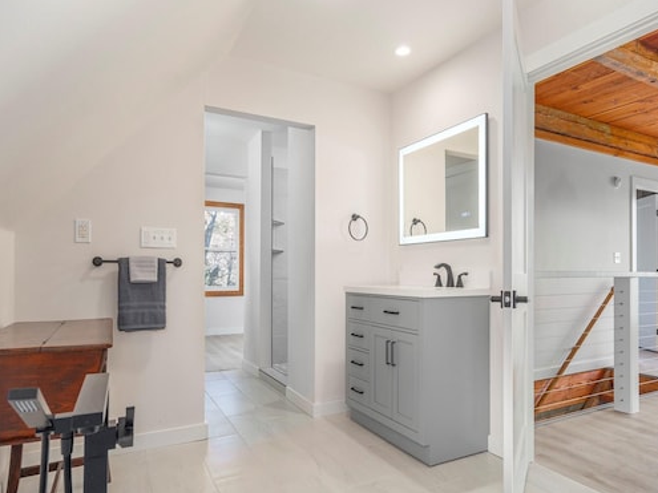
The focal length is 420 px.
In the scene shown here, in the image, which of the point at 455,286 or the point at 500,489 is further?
the point at 455,286

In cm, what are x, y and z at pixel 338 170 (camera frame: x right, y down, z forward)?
(8, -59, 329)

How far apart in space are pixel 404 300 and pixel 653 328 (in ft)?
16.1

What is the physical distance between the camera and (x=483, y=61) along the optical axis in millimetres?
2658

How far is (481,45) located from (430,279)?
1567 mm

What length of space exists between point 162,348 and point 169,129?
4.46 ft

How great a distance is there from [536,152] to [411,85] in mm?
1526

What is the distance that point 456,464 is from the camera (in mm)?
2271

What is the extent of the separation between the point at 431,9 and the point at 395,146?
1168 mm

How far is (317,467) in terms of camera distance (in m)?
2.22

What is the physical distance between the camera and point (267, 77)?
3082 mm

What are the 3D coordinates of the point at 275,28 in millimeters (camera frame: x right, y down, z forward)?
(-324, -1337, 2627)

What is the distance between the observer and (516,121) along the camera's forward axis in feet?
6.08

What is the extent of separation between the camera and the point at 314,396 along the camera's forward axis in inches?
122

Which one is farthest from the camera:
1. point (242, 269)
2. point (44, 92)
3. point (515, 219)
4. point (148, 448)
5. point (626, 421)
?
point (242, 269)

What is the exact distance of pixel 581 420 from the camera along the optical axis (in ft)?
10.0

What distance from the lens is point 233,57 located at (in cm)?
297

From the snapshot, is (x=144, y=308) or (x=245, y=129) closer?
(x=144, y=308)

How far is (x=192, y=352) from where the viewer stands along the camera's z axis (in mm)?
2628

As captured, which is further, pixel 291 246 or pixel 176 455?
pixel 291 246

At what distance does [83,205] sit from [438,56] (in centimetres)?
246

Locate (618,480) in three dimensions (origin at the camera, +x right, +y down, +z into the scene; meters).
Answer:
(1.51, 1.22, 2.10)

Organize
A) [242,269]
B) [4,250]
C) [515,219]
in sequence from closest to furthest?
[515,219] → [4,250] → [242,269]
